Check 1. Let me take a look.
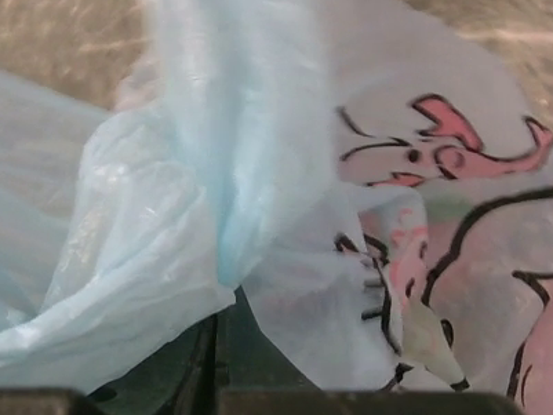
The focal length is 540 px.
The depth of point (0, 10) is 50.2 centimeters.
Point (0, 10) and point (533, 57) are 45.7 centimeters apart.
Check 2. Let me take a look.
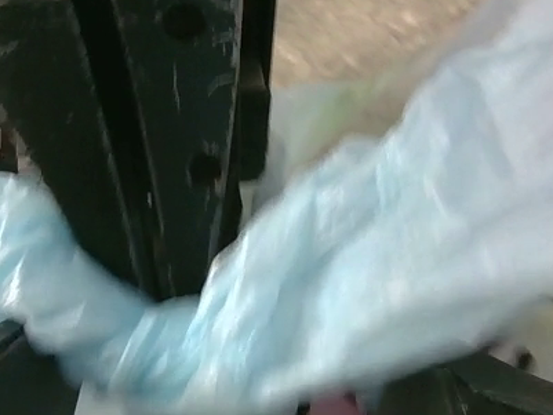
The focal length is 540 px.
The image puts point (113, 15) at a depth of 9.9 centimeters.
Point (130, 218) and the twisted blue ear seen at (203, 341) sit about 3.3 centimeters from each other.
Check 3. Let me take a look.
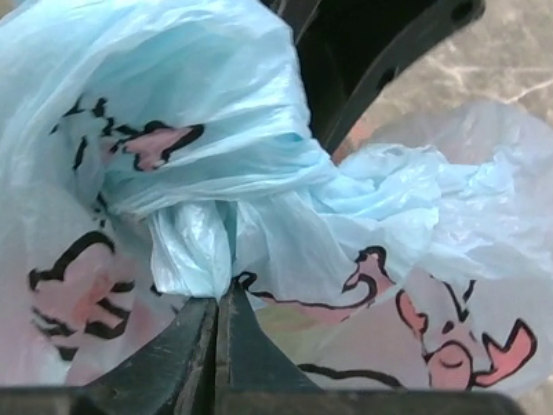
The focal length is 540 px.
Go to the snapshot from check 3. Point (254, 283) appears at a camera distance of 13.2 centimeters.
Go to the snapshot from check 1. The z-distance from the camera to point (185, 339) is 10.0 centimeters.
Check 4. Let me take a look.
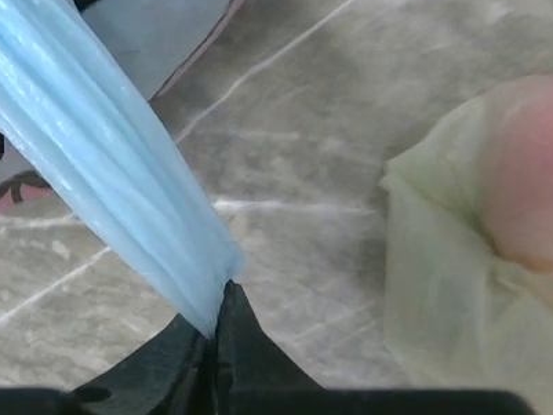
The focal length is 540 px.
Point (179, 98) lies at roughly 21.0 centimeters from the camera.
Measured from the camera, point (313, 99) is 21.6 centimeters away.
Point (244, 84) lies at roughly 21.1 centimeters from the camera.
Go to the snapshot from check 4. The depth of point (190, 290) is 11.8 centimeters.
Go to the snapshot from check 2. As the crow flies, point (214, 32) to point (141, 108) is 2.1 centimeters.
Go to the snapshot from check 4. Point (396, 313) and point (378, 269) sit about 2.9 centimeters from each other.
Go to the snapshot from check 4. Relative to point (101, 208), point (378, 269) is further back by 13.6 centimeters.
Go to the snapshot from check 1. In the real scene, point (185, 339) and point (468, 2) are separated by 34.1 centimeters, point to point.
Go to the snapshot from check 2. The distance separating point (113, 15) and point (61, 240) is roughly 4.9 centimeters.
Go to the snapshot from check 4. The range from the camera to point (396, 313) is 21.9 centimeters.
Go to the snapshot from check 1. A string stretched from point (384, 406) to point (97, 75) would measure 44.6 centimeters.
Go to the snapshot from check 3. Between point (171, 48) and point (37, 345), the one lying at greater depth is point (37, 345).
